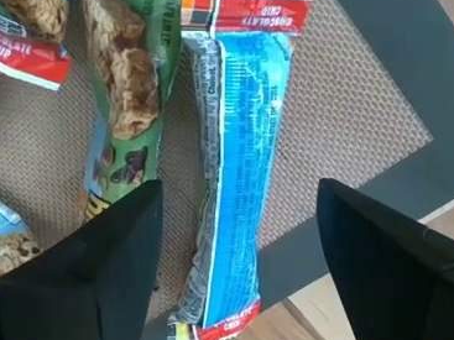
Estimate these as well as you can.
Prompt: Across and up/down, how far is the blue-backed bar at pixel (235,151) from where the TCP is pointing, in centimeters?
Response: left 0.0 and up 0.7

Prompt: What forward distance along the tool axis separates the fingertips from the blue-backed bar at pixel (235,151), in centimeters? Just the number.
Response: 1.3

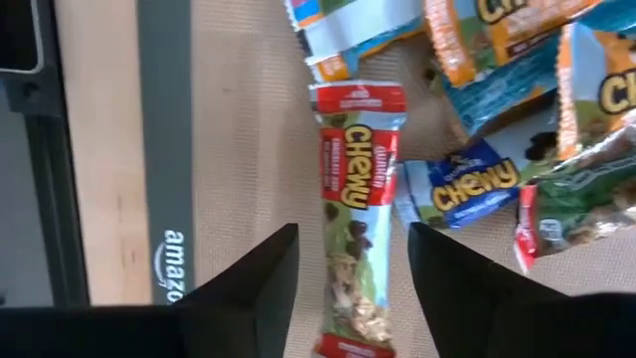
Prompt: What forward distance along the tool axis separates the fingertips from the red-ended granola bar at pixel (353,214), in centimeters? Just the number.
Response: 1.8

